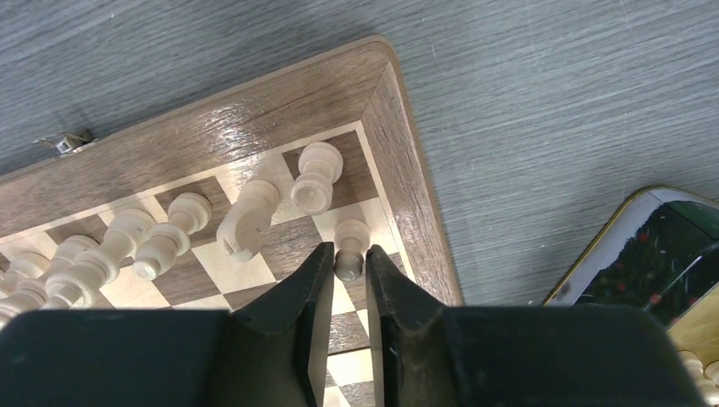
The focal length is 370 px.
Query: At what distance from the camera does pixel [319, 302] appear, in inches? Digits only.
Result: 3.8
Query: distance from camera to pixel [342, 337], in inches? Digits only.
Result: 7.7
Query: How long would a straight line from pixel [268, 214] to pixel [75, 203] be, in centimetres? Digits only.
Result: 9.3
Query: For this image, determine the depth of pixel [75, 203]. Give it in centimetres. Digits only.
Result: 16.0
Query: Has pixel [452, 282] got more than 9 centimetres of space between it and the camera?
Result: yes
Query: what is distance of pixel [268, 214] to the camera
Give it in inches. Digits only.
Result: 5.5
